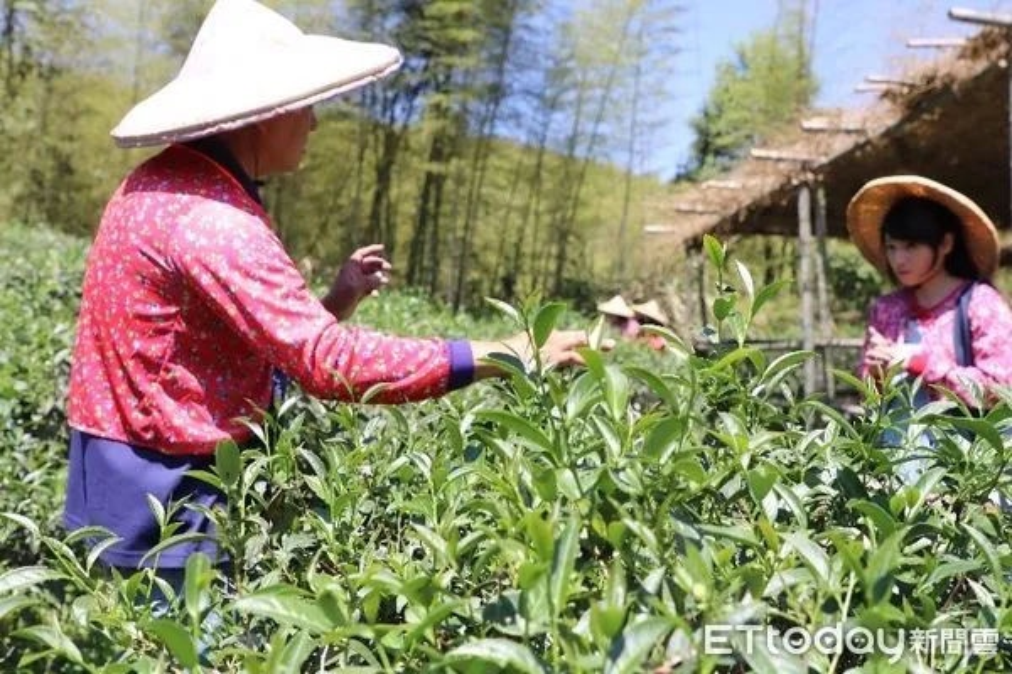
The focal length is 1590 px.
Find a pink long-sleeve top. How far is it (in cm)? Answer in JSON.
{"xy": [213, 319], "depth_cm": 266.8}
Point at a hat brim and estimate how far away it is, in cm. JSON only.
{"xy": [257, 90], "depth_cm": 269.0}
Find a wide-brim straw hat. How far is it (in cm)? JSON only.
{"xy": [923, 187], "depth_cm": 350.0}
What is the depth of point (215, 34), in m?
2.742
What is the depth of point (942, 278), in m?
3.411
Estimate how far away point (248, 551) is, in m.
2.430
